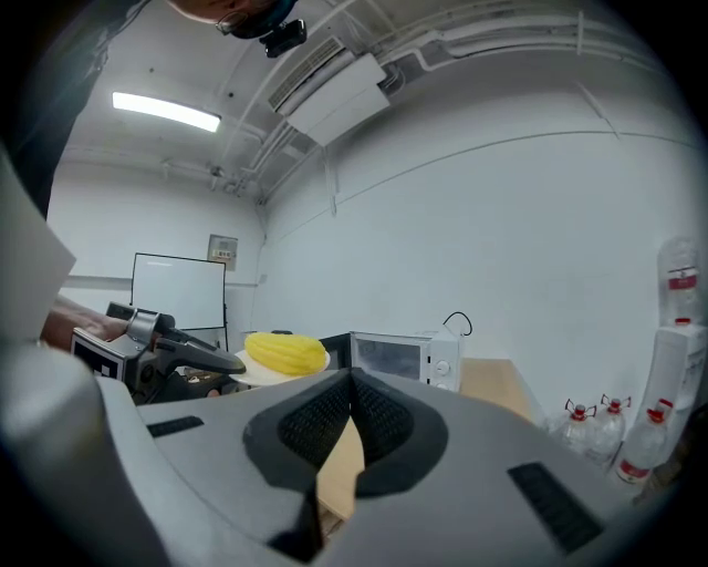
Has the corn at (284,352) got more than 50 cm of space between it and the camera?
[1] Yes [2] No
[2]
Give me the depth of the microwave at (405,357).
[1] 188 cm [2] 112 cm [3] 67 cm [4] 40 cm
[3]
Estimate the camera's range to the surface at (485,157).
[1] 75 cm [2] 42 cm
[1]
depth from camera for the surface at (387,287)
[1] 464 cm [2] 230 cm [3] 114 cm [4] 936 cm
[3]
